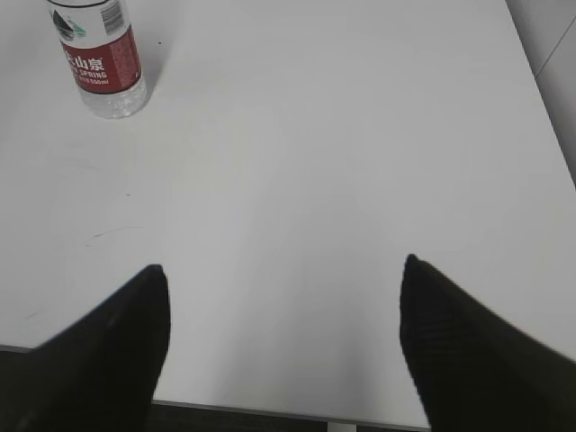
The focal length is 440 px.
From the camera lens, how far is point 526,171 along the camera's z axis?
0.447m

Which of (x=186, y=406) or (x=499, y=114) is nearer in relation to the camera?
(x=186, y=406)

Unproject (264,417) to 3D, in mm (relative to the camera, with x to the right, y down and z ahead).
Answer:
(-18, 150, 306)

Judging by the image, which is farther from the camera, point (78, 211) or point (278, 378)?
point (78, 211)

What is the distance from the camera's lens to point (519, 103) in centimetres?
50.8

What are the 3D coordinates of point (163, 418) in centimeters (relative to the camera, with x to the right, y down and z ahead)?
(-8.6, 14.8, 30.2)

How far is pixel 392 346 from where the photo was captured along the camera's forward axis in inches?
13.12

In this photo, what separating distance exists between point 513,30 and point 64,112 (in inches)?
22.15

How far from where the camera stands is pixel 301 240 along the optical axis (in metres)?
0.383

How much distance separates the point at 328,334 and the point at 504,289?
0.154 meters

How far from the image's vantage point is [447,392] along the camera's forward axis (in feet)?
0.307

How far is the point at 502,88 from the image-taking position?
522 millimetres

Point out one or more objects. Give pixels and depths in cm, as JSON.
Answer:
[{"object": "bottle", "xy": [97, 56], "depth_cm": 38.8}]

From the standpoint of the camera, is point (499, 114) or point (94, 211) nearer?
point (94, 211)

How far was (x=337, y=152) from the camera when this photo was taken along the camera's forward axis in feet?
1.467

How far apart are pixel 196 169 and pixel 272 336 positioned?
0.176m

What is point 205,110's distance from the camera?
1.549 ft

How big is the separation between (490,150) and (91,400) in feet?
1.518
